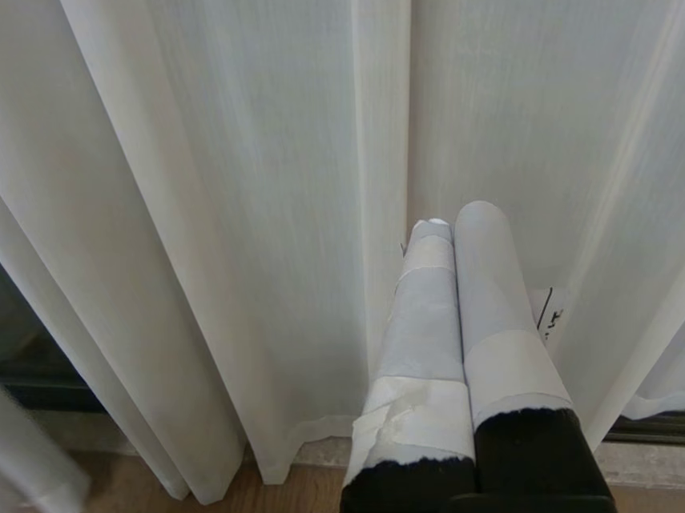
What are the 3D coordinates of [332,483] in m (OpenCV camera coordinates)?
(-0.014, 0.372, 0.846)

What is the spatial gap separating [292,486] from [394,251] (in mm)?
537

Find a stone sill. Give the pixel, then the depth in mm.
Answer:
(681,463), 782 mm

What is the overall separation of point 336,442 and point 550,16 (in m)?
0.739

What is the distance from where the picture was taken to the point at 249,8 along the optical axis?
0.381 m

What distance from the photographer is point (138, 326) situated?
0.607 meters

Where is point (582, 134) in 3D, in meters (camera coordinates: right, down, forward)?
(0.205, -0.105, 0.419)

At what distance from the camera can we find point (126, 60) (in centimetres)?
39.6

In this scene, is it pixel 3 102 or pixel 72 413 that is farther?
pixel 72 413

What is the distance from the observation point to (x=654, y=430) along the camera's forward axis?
822 millimetres

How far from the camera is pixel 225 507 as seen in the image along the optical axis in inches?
32.98

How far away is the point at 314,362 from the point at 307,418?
16.0 cm

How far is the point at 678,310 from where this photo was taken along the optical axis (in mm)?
467

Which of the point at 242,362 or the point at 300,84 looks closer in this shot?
the point at 300,84

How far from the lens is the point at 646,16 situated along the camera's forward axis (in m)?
0.345

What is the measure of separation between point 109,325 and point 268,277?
0.170 m

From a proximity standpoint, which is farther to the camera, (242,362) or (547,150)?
(242,362)

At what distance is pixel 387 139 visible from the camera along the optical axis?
1.353 feet
